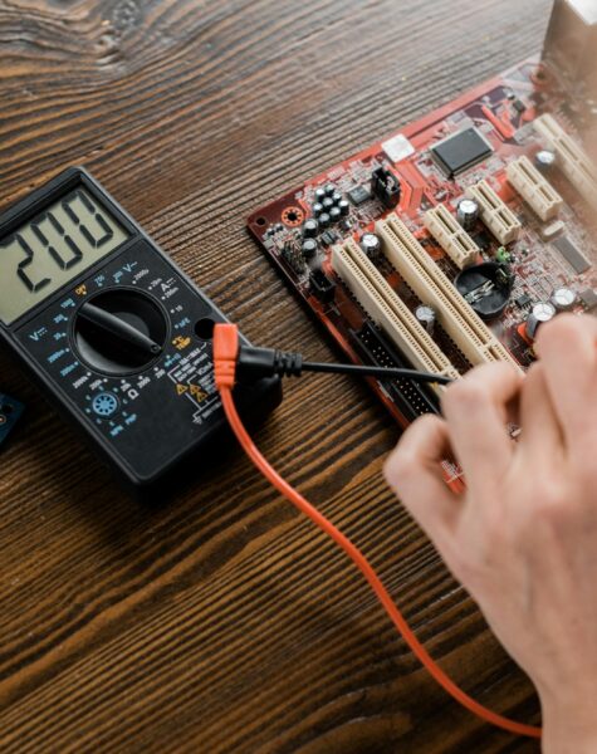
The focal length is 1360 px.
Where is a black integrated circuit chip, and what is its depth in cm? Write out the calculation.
Position in the image: (460, 151)
Edges: (435, 161), (487, 141)
Apparent span = sqrt((487 - 435)^2 + (161 - 141)^2) = 56 px
True span: about 2.3 cm
Distance = focal length * true span / apparent span = 1360 * 2.3 / 56 = 55.9 cm
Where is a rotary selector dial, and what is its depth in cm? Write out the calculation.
Position in the image: (120, 332)
Edges: (74, 342), (166, 321)
Apparent span = sqrt((166 - 74)^2 + (342 - 321)^2) = 94 px
True span: about 3.6 cm
Distance = focal length * true span / apparent span = 1360 * 3.6 / 94 = 52.1 cm
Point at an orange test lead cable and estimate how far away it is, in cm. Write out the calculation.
Position in the image: (319, 520)
Edges: (214, 332), (527, 735)
Apparent span = sqrt((527 - 214)^2 + (735 - 332)^2) = 510 px
True span: about 18.5 cm
Distance = focal length * true span / apparent span = 1360 * 18.5 / 510 = 49.3 cm
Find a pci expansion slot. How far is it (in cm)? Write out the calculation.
Position in the image: (440, 294)
Edges: (380, 220), (519, 371)
Apparent span = sqrt((519 - 380)^2 + (371 - 220)^2) = 205 px
True span: about 8.1 cm
Distance = focal length * true span / apparent span = 1360 * 8.1 / 205 = 53.7 cm
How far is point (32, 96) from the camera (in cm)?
59.0
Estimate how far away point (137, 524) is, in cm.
52.2
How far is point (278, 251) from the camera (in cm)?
55.9
